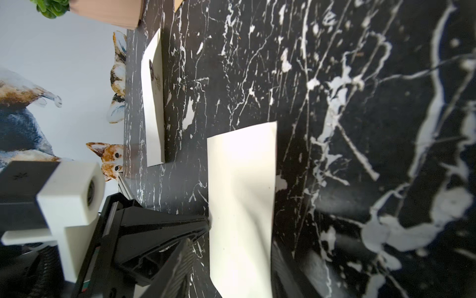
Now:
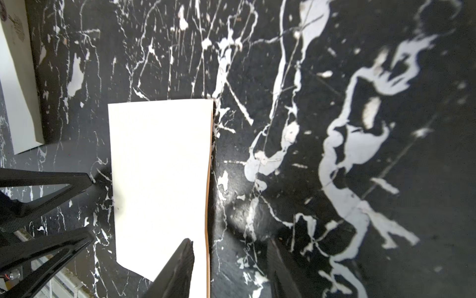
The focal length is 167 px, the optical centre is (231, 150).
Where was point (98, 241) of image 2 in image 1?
[194, 250]
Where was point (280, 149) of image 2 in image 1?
[430, 221]
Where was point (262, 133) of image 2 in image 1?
[394, 193]
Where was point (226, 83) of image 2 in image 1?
[338, 127]
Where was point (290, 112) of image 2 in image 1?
[452, 172]
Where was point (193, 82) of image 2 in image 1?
[294, 123]
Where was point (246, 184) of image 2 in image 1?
[363, 252]
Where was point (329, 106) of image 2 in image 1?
out of view
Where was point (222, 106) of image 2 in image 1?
[330, 152]
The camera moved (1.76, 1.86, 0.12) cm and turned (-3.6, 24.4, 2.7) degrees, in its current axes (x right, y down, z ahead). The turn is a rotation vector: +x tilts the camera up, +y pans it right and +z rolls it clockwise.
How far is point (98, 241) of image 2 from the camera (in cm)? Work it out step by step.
In image 1: (194, 250)
Lens distortion: small, but non-square pixels can throw off triangulation
Estimated depth ≈ 17.5 cm
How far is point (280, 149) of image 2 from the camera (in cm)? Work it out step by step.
In image 1: (430, 221)
Lens distortion: small, but non-square pixels can throw off triangulation
Estimated depth ≈ 9.2 cm
